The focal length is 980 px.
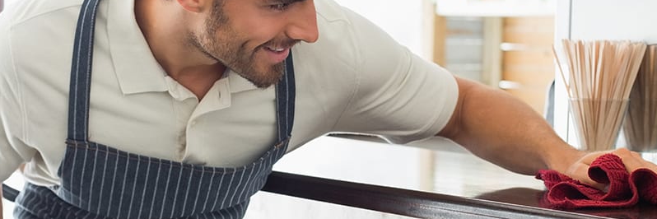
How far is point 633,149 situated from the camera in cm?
166

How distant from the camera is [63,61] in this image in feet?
4.35

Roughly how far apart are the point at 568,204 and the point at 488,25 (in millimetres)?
3237

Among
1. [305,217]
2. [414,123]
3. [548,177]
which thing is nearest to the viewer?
[548,177]

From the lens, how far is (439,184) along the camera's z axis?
135cm

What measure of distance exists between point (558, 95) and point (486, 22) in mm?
2497

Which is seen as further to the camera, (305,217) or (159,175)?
(305,217)

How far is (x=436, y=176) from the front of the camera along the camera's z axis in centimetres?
144

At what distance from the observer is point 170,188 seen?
1.39m

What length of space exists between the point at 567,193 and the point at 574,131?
49cm

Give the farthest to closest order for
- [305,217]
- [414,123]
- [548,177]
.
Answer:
1. [305,217]
2. [414,123]
3. [548,177]

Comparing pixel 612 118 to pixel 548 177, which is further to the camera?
pixel 612 118

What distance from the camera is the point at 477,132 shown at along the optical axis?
148 cm

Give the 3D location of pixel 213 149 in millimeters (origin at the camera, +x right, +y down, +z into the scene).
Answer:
(-165, 57, 1405)

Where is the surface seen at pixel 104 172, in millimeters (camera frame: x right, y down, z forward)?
(-315, 89, 1374)

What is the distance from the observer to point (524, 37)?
4319 mm

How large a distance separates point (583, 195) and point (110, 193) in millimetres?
651

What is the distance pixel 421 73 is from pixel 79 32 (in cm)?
51

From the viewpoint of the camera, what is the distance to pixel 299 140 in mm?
1495

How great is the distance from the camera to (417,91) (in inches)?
58.1

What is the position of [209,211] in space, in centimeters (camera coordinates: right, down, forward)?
(-18, 15, 148)

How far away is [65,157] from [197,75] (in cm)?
22
